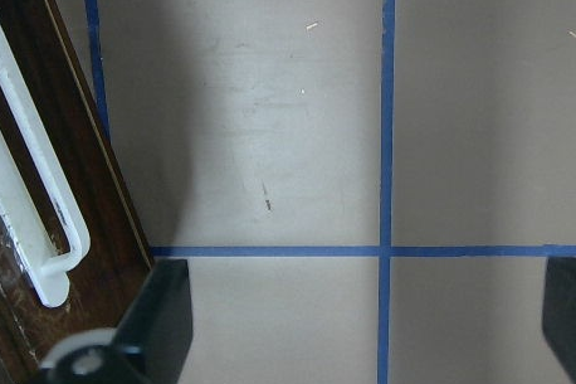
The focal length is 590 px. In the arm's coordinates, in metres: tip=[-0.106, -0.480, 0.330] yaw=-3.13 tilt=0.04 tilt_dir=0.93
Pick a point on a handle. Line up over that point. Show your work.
Handle: pixel (32, 130)
Spot straight below the gripper: (356, 80)
Error right in the image ≈ -0.181 m
Error up in the image ≈ 0.000 m
Image right, in the arm's axes = (cos(yaw), sin(yaw)) = (cos(-3.13), sin(-3.13)) = (-1.000, -0.012)
Image up, in the arm's axes = (-sin(yaw), cos(yaw)) = (0.012, -1.000)
Move = error right × image right + error up × image up = -0.181 × (-1.000, -0.012) + 0.000 × (0.012, -1.000) = (0.181, 0.002) m
New position = tip + move = (-0.106, -0.480) + (0.181, 0.002) = (0.075, -0.478) m
Distance to move = √(0.181² + 0.002²) = 0.181 m
Lined up before moving (within 0.02 m)? 0.181 ≥ 0.02, so no
